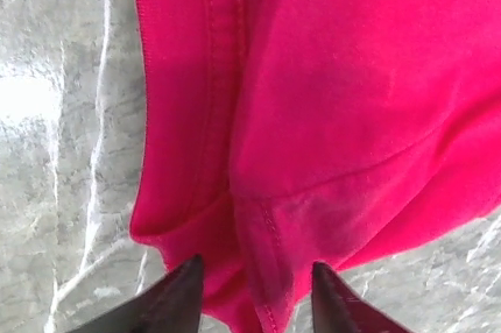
The remaining forward travel before the fingers are even with the red cloth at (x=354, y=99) is 3.6cm.
I need to move sideways to line up with the red cloth, and the move is 3.0cm right.
